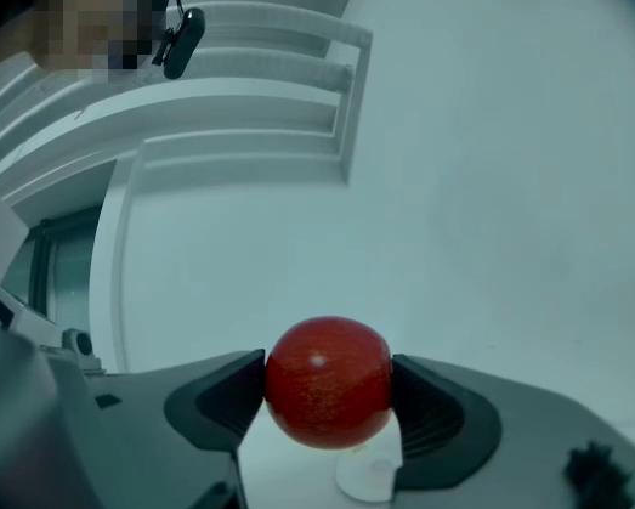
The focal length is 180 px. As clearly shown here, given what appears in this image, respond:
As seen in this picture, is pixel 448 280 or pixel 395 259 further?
pixel 395 259

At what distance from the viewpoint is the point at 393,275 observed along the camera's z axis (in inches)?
22.31

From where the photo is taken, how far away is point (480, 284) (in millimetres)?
298

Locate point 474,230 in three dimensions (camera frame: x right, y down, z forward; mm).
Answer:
(322, -53, 305)

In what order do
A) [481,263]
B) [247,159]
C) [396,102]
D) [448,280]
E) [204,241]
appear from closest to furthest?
[481,263] < [448,280] < [396,102] < [204,241] < [247,159]

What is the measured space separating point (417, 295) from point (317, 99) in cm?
98.8

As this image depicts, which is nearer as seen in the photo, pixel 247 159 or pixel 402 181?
pixel 402 181

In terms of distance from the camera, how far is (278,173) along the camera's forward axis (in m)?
0.745

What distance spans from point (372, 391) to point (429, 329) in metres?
0.483

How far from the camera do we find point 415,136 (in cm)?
41.3

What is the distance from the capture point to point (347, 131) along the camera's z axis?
0.750 metres

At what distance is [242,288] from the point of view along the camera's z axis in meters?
0.581

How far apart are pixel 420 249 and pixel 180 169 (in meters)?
0.930

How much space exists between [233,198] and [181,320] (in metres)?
0.467

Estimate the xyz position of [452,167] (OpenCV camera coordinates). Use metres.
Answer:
(0.300, -0.200, 0.332)

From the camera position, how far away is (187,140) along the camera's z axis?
2.202ft

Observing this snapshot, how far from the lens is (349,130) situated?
0.739 meters

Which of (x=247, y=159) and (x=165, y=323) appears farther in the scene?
(x=247, y=159)

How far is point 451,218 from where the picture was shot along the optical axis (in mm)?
356

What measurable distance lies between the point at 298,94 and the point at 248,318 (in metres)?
1.002

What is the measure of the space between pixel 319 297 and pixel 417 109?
659mm

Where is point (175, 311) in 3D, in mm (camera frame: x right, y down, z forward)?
(-463, 180, 500)

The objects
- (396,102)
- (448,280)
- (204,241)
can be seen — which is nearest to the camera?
(448,280)
